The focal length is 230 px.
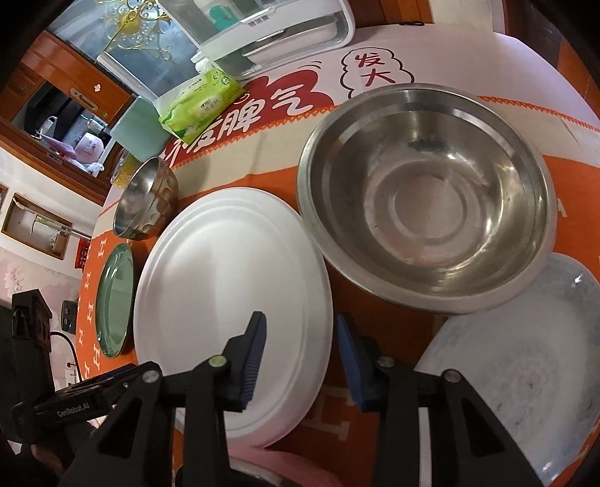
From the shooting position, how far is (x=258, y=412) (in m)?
0.133

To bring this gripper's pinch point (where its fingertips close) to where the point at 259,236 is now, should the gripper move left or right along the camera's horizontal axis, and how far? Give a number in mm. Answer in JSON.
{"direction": "left", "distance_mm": 33}

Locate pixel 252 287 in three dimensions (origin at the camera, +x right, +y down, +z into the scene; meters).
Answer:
(-0.037, 0.022, 0.170)

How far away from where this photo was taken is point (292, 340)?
14.2cm

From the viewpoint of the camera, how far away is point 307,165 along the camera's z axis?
12.4 centimetres

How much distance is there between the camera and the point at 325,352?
118 millimetres

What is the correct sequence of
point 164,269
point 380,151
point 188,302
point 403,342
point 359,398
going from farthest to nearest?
point 164,269 > point 188,302 > point 380,151 > point 403,342 > point 359,398

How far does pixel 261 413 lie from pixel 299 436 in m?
0.031

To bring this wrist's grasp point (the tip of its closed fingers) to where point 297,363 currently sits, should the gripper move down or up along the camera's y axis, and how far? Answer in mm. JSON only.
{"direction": "down", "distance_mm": 25}

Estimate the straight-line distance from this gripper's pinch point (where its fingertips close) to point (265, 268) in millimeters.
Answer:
55

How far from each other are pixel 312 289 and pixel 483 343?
0.108m

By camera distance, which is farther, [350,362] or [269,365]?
[269,365]

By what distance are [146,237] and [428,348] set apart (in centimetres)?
29.6

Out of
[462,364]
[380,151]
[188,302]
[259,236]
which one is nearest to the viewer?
[462,364]

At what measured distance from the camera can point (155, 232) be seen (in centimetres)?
23.5

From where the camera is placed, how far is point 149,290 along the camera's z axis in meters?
0.214

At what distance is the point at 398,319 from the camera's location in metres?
0.125

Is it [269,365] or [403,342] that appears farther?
[269,365]

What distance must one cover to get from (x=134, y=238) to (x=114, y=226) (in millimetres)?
46

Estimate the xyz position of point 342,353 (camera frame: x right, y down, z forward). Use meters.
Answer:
(0.019, 0.044, 0.098)

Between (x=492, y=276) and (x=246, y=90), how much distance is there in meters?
0.408

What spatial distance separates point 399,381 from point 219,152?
0.295 m

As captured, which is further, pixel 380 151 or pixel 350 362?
pixel 380 151

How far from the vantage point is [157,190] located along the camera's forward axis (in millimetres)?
205

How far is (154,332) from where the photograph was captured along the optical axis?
0.666ft

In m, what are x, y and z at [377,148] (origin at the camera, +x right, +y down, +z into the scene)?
(0.053, -0.076, 0.139)

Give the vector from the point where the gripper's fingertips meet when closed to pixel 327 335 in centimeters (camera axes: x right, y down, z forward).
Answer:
(1.4, 0.6, -0.9)
